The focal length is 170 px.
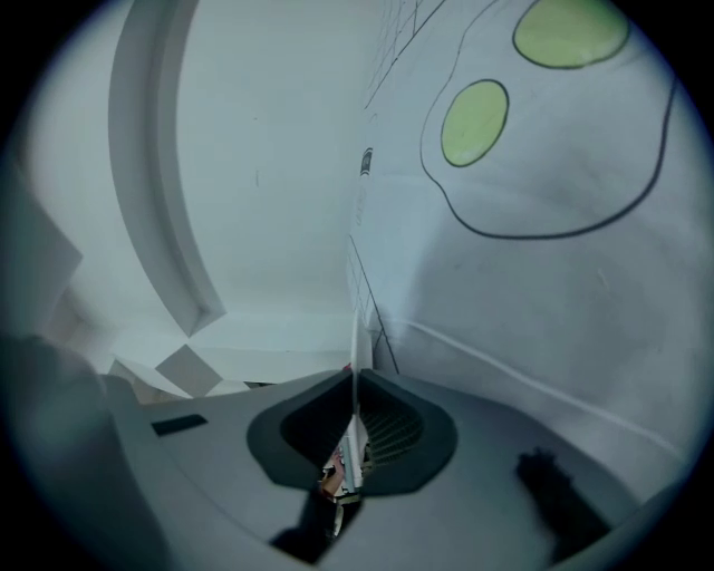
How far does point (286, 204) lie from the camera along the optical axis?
460 millimetres

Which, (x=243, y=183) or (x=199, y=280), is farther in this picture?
(x=199, y=280)

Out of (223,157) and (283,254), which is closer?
(223,157)

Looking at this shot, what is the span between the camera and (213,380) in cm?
68.0

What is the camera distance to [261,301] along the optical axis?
67.1 centimetres

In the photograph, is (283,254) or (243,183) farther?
(283,254)

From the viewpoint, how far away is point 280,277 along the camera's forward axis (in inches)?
24.12

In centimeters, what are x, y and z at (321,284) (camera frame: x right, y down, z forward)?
(-14.0, 1.2, 66.6)

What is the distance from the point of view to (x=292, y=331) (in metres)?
0.667

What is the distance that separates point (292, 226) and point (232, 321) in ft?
1.729

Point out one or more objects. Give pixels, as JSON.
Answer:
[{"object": "yellow-green yolk", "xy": [474, 121]}]

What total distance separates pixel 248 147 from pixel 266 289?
1.645ft

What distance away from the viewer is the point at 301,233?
525 millimetres

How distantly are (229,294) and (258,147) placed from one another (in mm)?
578

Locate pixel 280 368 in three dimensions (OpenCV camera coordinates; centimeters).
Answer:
(-34.2, 39.0, 67.3)

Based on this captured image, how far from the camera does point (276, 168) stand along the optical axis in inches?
15.46

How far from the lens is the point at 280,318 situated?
0.711 m

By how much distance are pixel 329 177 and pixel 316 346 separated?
58.9 cm
